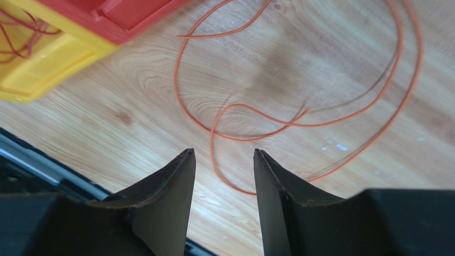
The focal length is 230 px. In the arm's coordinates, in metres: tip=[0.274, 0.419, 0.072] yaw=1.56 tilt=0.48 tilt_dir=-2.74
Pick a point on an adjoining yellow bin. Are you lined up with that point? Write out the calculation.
Adjoining yellow bin: pixel (65, 52)
Going straight down, the gripper lands at: (237, 120)
Gap right in the picture ≈ -0.115 m
Gap up in the picture ≈ 0.060 m
Picture right, in the arm's axes = (cos(yaw), sin(yaw)) = (cos(1.56), sin(1.56)) = (0.011, 1.000)
Picture up, in the arm's axes = (-sin(yaw), cos(yaw)) = (-1.000, 0.011)
Move = gap right · picture right + gap up · picture up = -0.115 · (0.011, 1.000) + 0.060 · (-1.000, 0.011) = (-0.061, -0.114) m
Target = tip + move = (0.274, 0.419) + (-0.061, -0.114) = (0.213, 0.305) m
Distance to move = √((-0.061)² + (-0.114)²) = 0.129 m
Lined up (within 0.02 m)? 0.129 ≥ 0.02, so no
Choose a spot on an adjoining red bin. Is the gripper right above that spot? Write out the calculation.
Adjoining red bin: pixel (117, 19)
Going straight down, the gripper lands at: (237, 120)
Gap right in the picture ≈ -0.067 m
Gap up in the picture ≈ 0.080 m
Picture right, in the arm's axes = (cos(yaw), sin(yaw)) = (cos(1.56), sin(1.56)) = (0.011, 1.000)
Picture up, in the arm's axes = (-sin(yaw), cos(yaw)) = (-1.000, 0.011)
Move = gap right · picture right + gap up · picture up = -0.067 · (0.011, 1.000) + 0.080 · (-1.000, 0.011) = (-0.081, -0.066) m
Target = tip + move = (0.274, 0.419) + (-0.081, -0.066) = (0.193, 0.353) m
Distance to move = √((-0.081)² + (-0.066)²) = 0.104 m
Lined up (within 0.02 m)? 0.104 ≥ 0.02, so no
